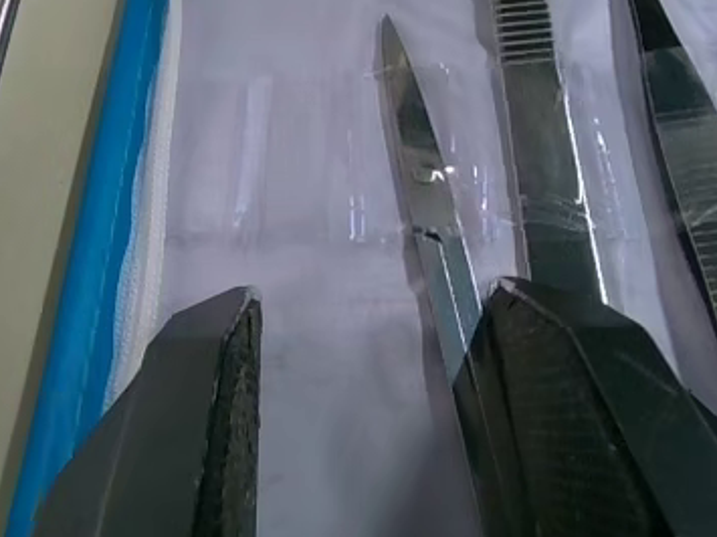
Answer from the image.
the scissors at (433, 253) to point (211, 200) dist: 0.033 meters.
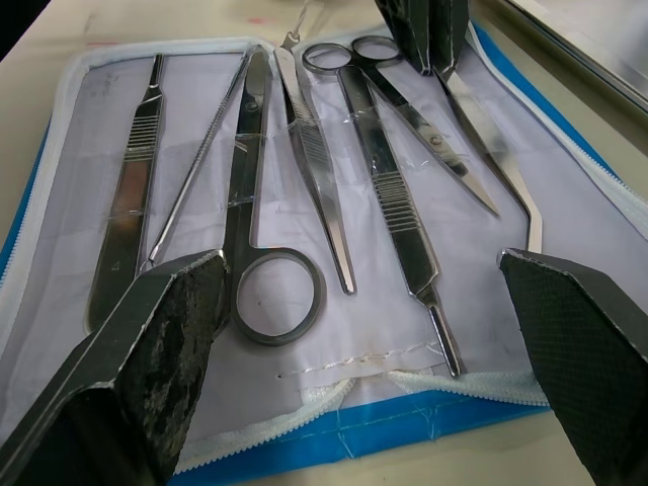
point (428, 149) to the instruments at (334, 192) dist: 0.037 meters.
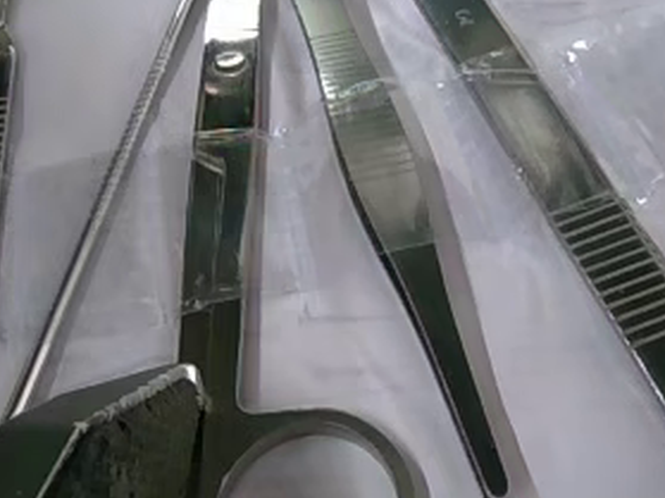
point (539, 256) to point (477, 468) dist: 0.030 meters.
